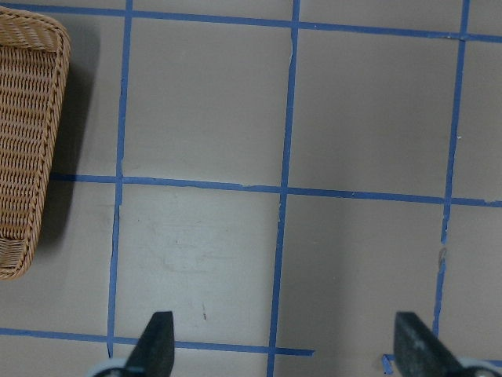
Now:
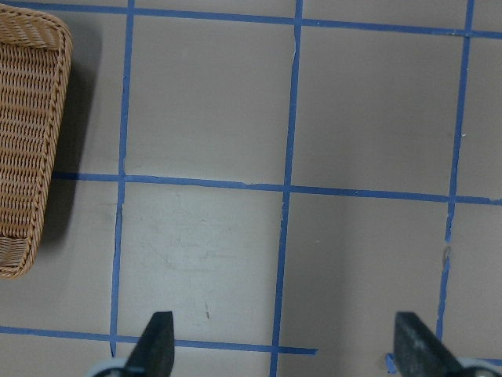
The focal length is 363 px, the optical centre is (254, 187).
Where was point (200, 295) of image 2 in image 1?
[197, 296]
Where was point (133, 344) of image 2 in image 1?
[131, 345]
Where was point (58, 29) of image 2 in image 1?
[56, 31]
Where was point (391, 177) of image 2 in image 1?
[387, 178]
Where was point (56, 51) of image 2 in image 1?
[54, 53]
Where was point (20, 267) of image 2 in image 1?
[17, 268]
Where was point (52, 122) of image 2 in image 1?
[49, 123]
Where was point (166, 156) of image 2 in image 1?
[164, 158]
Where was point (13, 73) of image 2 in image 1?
[11, 75]
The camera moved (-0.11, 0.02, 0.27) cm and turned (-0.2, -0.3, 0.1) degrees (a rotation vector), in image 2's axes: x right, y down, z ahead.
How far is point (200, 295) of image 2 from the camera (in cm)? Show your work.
Match in image 1: (197, 296)
Lens distortion: small
Without the rotation = (197, 296) rotated by (0.2, 0.3, -0.1) degrees = (199, 295)
Shift in x = 199 - 200 = -1 px, too small to triangulate
Depth ≈ 53.8 cm
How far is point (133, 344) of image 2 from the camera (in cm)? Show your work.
Match in image 1: (131, 345)
Lens distortion: small
Without the rotation = (131, 345) rotated by (0.2, 0.3, -0.1) degrees = (134, 343)
Shift in x = 134 - 133 = 1 px, too small to triangulate
Depth ≈ 54.1 cm
